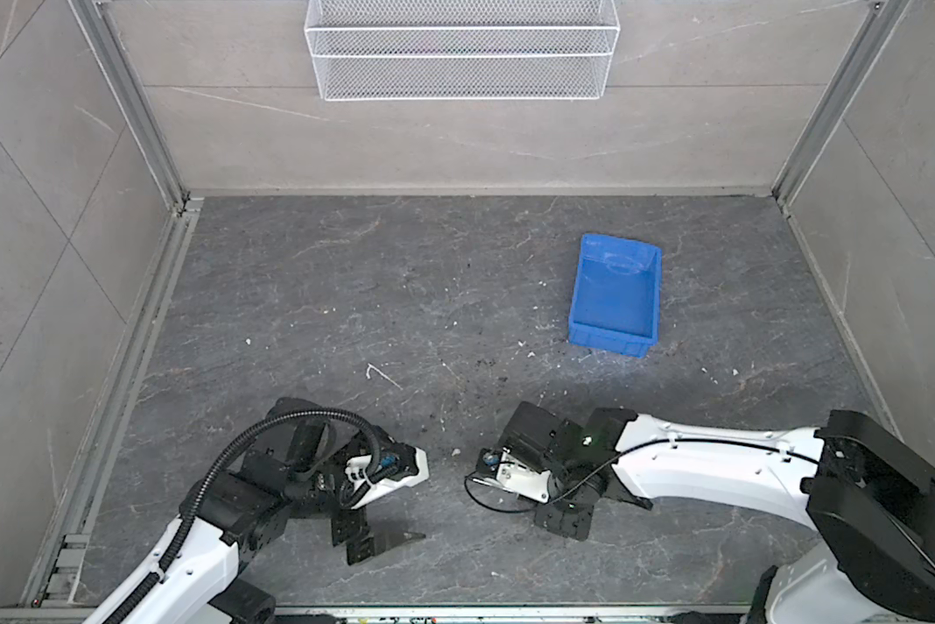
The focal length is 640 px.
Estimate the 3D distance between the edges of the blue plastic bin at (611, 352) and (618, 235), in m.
0.218
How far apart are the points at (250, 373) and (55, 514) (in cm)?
32.0
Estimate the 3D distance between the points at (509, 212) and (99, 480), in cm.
78.9
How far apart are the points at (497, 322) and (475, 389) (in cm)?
12.7
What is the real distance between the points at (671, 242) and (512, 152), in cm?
33.5
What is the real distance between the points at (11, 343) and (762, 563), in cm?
100.6
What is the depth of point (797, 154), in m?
1.195
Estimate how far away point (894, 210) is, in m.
0.985
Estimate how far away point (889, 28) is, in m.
0.977
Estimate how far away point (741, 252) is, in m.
1.154
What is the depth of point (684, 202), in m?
1.224
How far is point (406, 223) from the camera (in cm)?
119.7
